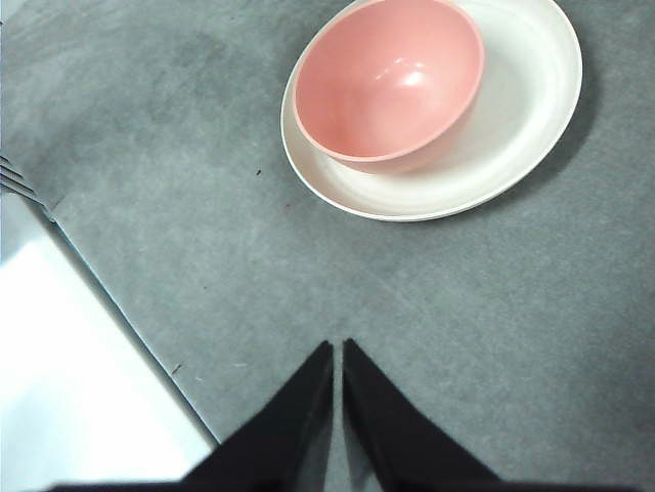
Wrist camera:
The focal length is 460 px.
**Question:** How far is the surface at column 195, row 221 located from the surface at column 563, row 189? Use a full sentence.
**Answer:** Going straight from the surface at column 195, row 221 to the surface at column 563, row 189 covers 26.4 cm.

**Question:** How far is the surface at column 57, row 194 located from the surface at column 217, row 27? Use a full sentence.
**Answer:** Going straight from the surface at column 57, row 194 to the surface at column 217, row 27 covers 22.0 cm.

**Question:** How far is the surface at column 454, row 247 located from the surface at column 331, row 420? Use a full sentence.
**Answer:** Going straight from the surface at column 454, row 247 to the surface at column 331, row 420 covers 19.6 cm.

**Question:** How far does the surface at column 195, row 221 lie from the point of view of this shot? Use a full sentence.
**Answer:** The picture puts the surface at column 195, row 221 at a depth of 36.8 cm.

